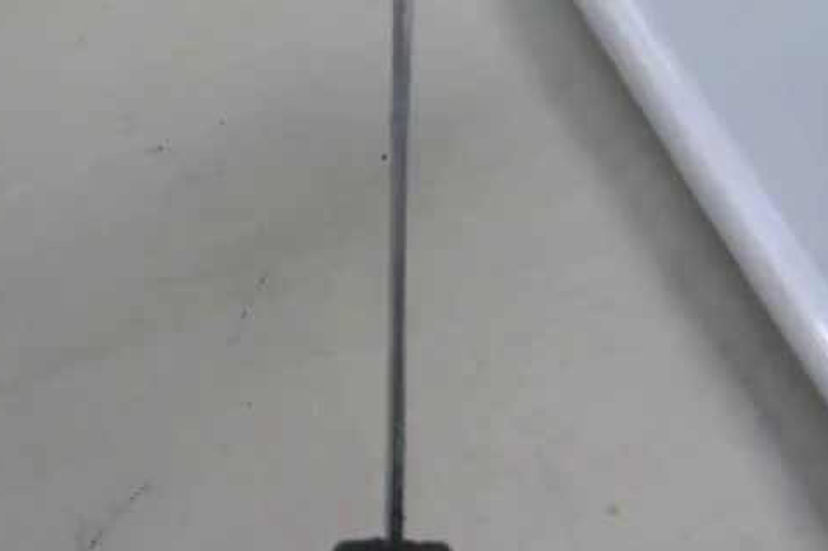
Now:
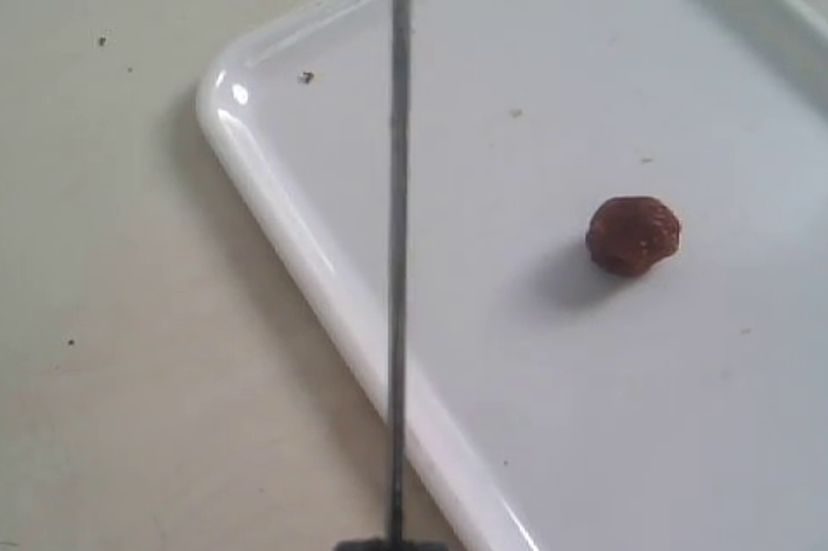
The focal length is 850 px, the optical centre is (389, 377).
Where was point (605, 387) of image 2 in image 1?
out of view
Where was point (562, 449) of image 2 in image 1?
out of view
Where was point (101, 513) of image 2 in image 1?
[415, 336]
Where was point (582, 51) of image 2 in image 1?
out of view
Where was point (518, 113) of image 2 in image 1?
out of view
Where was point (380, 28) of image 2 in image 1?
out of view
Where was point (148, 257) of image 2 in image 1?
[466, 69]
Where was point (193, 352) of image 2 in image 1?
[515, 177]
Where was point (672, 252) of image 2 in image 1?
out of view
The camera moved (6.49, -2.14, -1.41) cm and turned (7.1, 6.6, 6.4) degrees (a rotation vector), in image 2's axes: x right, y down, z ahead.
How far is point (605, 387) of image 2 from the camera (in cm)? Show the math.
Same point in image 1: out of view, so can't triangulate
Depth by eye ≈ 25.1 cm
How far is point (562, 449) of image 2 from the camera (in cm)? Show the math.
Same point in image 1: out of view, so can't triangulate
Depth by eye ≈ 24.5 cm
